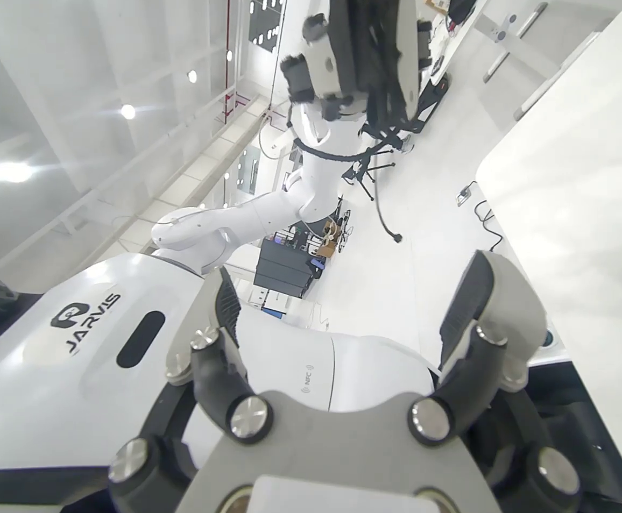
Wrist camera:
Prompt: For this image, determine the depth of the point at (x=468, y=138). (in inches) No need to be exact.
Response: 67

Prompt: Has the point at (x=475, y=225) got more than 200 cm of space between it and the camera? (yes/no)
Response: No.

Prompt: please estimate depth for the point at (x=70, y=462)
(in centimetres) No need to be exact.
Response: 28

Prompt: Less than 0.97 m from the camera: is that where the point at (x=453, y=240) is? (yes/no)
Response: No.

